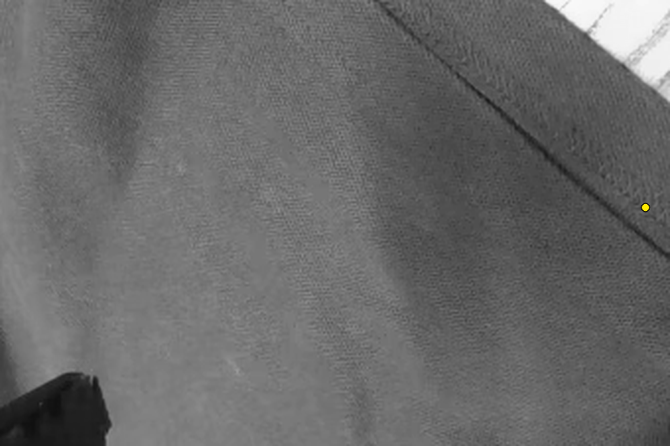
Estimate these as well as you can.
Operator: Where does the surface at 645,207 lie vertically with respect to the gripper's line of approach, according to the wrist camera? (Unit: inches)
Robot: 0.1 in up
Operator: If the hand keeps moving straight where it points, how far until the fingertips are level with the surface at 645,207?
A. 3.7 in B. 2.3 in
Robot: B
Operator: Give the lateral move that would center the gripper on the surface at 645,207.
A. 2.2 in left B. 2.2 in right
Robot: B
